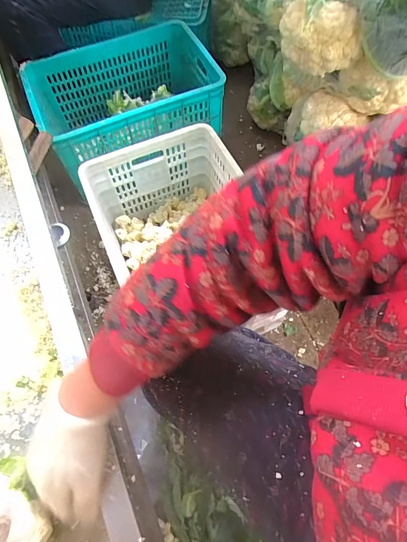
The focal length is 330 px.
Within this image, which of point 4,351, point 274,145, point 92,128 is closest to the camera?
point 4,351

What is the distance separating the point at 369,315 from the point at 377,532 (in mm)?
112

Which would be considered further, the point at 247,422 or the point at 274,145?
the point at 274,145

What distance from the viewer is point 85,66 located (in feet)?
3.393

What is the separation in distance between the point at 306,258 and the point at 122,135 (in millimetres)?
846

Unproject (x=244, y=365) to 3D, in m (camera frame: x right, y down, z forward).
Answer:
(0.046, 0.106, 0.376)

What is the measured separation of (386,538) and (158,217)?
0.915 meters

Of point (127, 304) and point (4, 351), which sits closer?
point (127, 304)

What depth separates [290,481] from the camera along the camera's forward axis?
32.1cm

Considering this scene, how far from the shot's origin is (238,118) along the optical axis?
123.5 cm

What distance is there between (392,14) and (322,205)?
0.589 meters

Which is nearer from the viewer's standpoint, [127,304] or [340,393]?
[340,393]

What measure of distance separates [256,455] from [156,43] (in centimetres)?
117.5

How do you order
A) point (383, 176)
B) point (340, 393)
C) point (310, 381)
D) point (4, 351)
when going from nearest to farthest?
1. point (383, 176)
2. point (340, 393)
3. point (310, 381)
4. point (4, 351)

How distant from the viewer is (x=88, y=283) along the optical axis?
962mm

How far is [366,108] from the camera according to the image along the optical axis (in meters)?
0.799

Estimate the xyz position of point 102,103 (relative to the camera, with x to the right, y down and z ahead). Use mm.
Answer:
(-348, -578, 1151)

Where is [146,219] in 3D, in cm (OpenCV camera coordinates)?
(-17.9, -16.0, 104.1)

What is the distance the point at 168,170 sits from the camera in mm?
939

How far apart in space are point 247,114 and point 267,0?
0.383 metres

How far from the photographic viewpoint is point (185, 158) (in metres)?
0.925

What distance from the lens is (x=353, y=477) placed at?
18.1 cm

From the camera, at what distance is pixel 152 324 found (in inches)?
11.09
